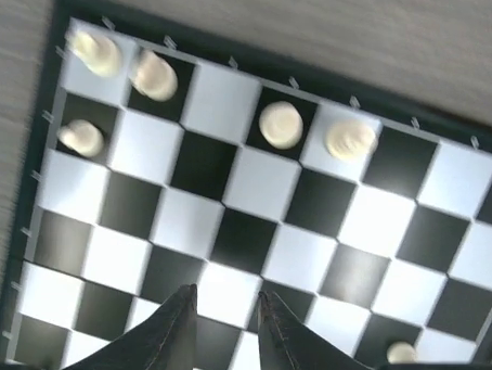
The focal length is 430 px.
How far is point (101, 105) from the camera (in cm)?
21.4
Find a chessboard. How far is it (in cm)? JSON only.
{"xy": [199, 157], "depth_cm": 21.7}
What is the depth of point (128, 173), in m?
0.221
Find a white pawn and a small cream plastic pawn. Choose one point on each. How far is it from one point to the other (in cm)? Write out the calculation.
White pawn: at (81, 136), depth ~ 20.9 cm
Small cream plastic pawn: at (153, 78), depth ~ 19.2 cm
Difference across the image ~ 4.4 cm
Depth difference = 20.9 - 19.2 = 1.7 cm
Total distance = sqrt(difference across the image**2 + depth difference**2) = sqrt(4.4**2 + 1.7**2) = 4.7 cm
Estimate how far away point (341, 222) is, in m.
0.222
